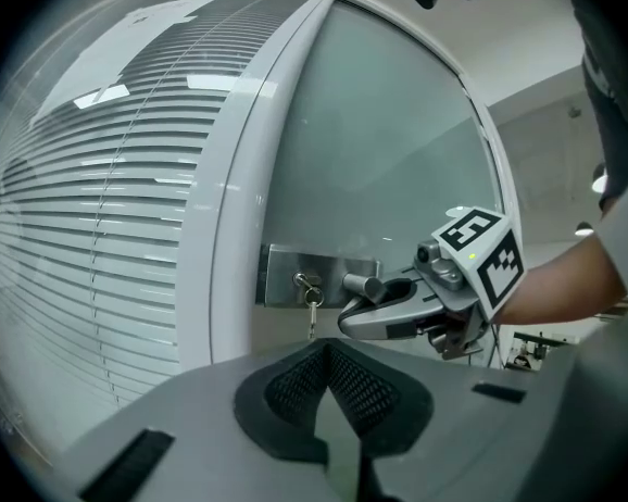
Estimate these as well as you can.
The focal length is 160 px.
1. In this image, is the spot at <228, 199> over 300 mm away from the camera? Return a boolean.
false
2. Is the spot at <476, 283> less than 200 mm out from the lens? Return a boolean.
true
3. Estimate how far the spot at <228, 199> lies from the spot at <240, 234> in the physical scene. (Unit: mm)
36 mm
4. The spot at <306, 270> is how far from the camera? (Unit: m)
0.194 m
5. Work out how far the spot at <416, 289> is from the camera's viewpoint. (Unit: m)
0.127 m
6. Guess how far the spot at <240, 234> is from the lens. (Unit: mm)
148 mm
